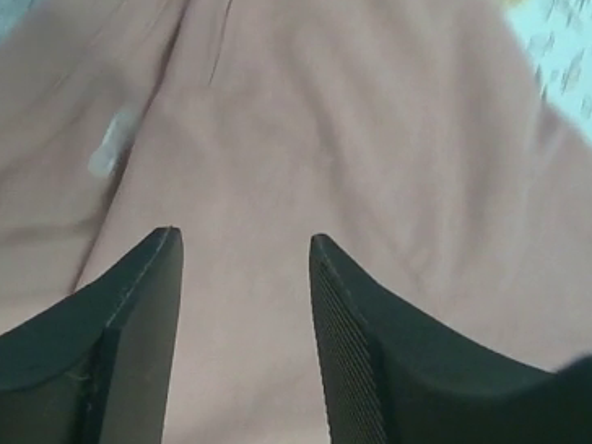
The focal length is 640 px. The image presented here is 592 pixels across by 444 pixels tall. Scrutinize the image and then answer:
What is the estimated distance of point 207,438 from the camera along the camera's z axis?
0.808ft

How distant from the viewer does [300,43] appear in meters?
0.20

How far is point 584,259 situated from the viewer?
0.29 m

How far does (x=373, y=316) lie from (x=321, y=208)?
0.434 feet

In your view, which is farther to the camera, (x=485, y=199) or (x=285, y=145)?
(x=485, y=199)

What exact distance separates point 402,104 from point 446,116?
0.02 metres

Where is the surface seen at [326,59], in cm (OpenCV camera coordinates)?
(1.0, -5.3, 20.4)

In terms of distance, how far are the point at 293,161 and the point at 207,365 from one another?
8.0 centimetres

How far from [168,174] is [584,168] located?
178mm

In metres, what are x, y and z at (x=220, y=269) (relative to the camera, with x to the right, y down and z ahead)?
(-0.026, 0.016, 0.219)

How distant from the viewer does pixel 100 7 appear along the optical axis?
17.1cm

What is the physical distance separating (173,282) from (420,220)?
0.427 feet

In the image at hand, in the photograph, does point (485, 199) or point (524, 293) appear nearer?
point (485, 199)

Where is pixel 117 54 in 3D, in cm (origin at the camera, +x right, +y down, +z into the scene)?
(-5.1, -4.8, 17.6)

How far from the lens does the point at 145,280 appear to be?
10.9 cm

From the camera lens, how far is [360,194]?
0.23 m

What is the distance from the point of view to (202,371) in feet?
0.77

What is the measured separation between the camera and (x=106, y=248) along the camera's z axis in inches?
7.53

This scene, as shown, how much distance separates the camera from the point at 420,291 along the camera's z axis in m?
0.25

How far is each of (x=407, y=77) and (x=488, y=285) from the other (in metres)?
0.10

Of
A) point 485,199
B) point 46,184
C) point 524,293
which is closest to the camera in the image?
point 46,184

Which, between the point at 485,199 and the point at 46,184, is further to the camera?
the point at 485,199

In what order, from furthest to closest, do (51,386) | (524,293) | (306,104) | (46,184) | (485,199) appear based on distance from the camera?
1. (524,293)
2. (485,199)
3. (306,104)
4. (46,184)
5. (51,386)
